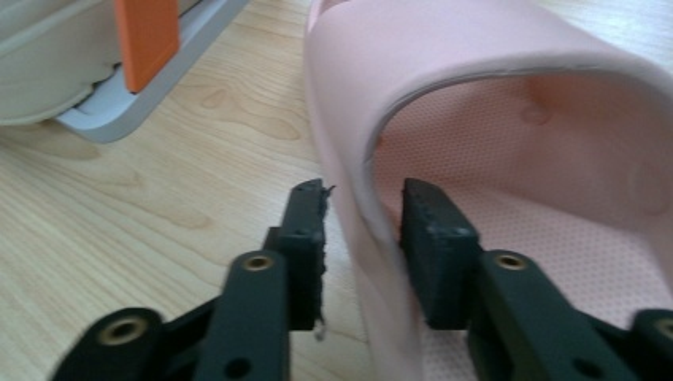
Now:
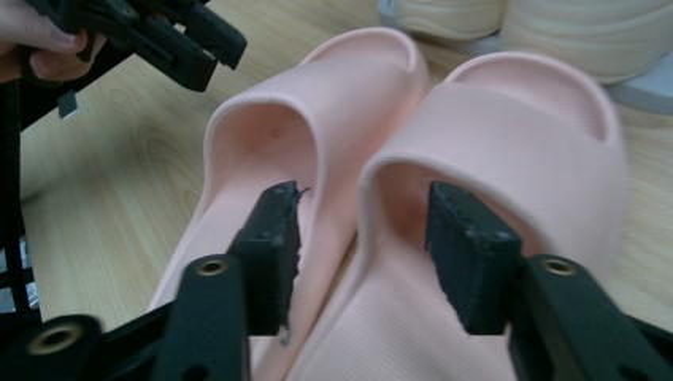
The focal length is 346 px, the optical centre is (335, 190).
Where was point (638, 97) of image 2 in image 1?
[75, 130]
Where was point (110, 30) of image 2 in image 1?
moved
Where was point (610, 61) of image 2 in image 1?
out of view
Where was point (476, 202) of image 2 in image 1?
on the gripper
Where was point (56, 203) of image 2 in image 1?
out of view
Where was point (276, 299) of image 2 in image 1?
on the gripper
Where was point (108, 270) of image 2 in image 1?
out of view
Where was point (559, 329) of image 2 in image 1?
on the gripper
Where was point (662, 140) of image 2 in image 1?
[88, 174]
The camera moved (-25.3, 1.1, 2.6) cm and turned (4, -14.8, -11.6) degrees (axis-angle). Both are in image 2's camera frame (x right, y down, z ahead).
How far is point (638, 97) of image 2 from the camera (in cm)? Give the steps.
Match in image 1: (75, 130)
Lens distortion: small
With the camera's turn undone = (75, 130) rotated by (-4, 14.8, 11.6) degrees = (208, 126)
Disparity in x = 208 - 638 = -430 px
Pixels from centre = 208 - 335 = -127 px
Depth = (focal length * move right - pixels from centre * move ahead) / disparity = (346 * (-25.3) - (-127) * 2.6) / (-430) = (-8753.8 - (-330.2)) / (-430) = -8423.6 / (-430) = 19.6 cm
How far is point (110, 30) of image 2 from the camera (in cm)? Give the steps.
Match in image 1: it moved, so can't triangulate
Estimated depth ~ 17.5 cm
